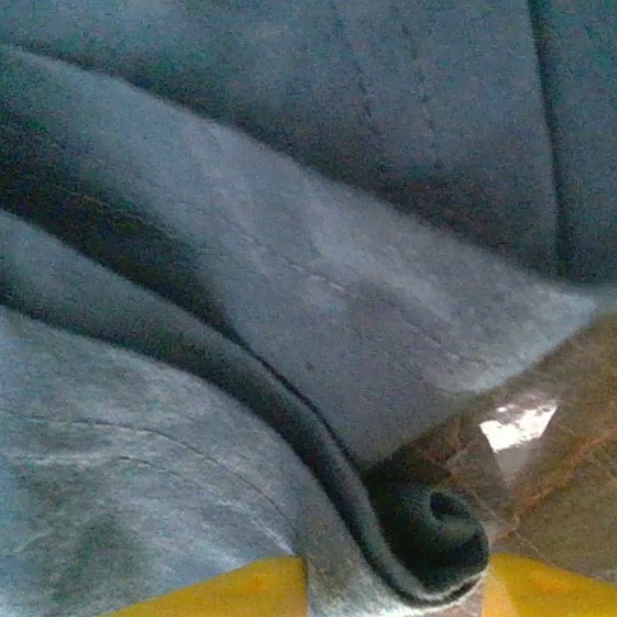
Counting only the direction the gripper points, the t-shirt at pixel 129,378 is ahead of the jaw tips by 0.011 m.
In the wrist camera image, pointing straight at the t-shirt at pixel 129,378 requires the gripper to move up.
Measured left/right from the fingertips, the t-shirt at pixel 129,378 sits 0.040 m left.
